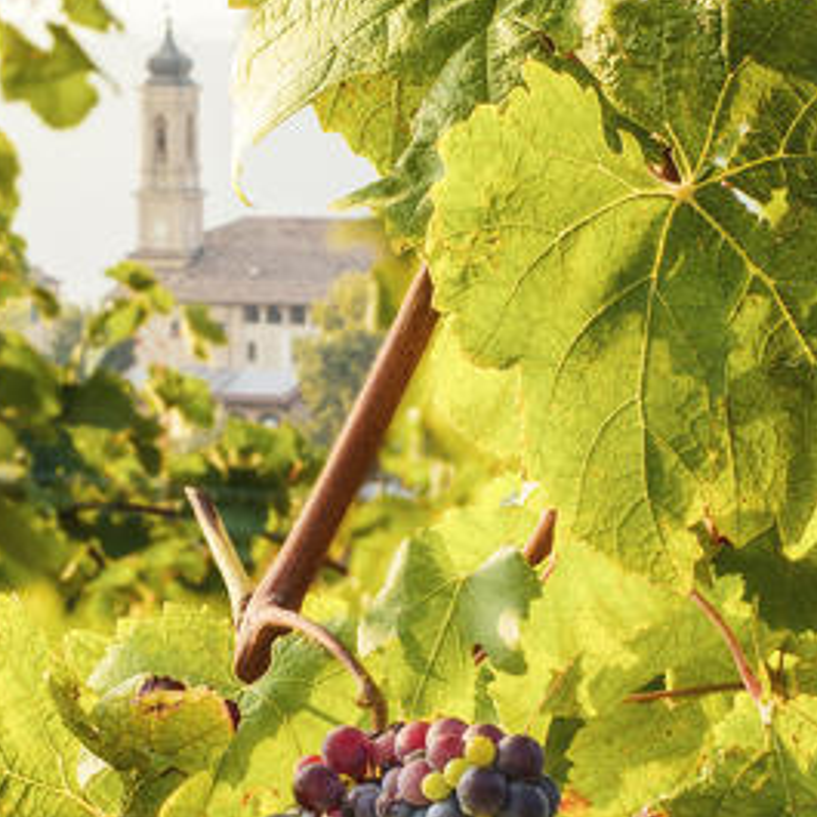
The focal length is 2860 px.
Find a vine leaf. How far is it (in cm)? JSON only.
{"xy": [676, 269], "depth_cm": 76.6}
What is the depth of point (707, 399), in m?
0.766
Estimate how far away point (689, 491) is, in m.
0.766
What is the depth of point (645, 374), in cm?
76.6
